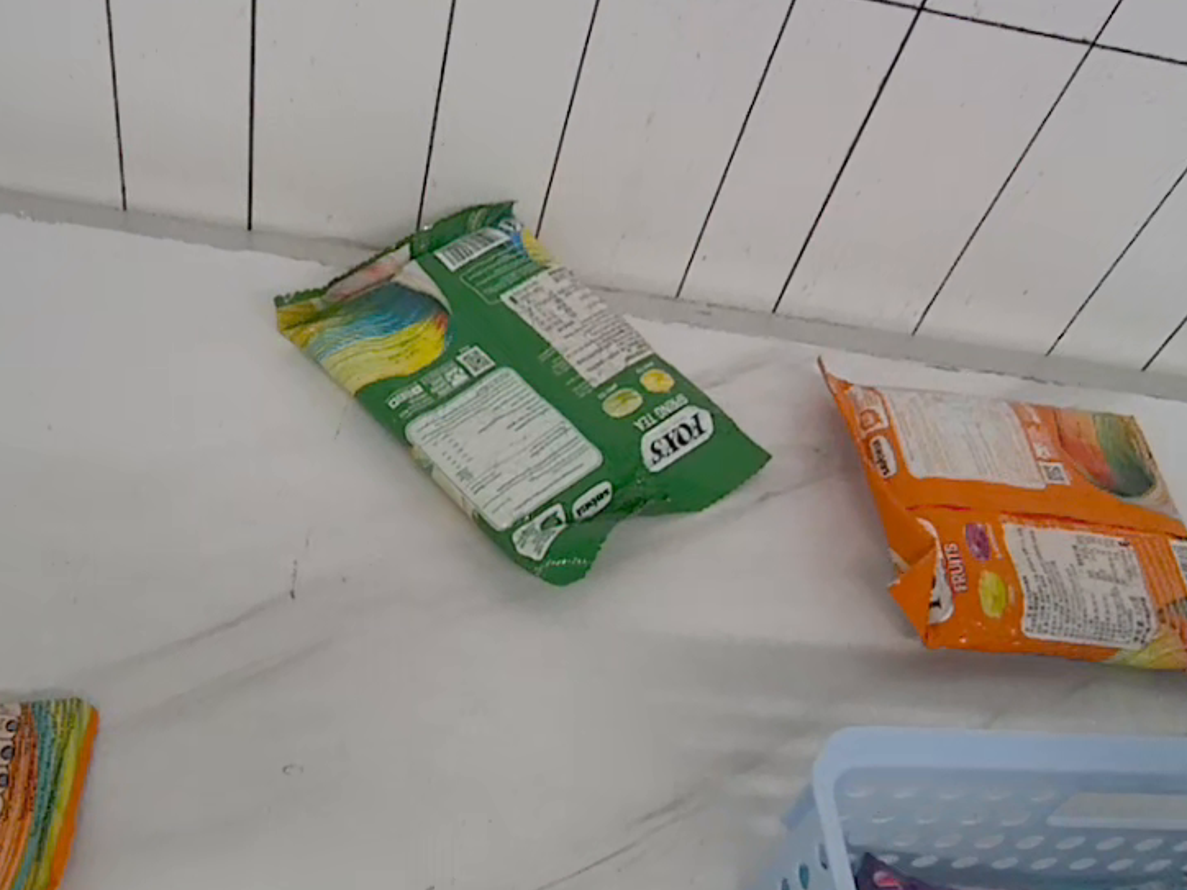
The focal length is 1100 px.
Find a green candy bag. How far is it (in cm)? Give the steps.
Pixel: (479, 348)
Edges: (383, 252), (645, 512)
Size in pixels = √((645 - 383)² + (512 - 252)²) = 369 px
Physical size ≈ 15.8 cm
Distance from the camera = focal length × physical size / size in pixels = 1100 × 15.8 / 369 = 47.1 cm
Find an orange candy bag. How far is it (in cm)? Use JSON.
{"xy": [1025, 505], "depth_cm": 46.0}
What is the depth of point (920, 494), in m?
0.455
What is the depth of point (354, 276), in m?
0.471
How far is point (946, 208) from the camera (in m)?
0.494
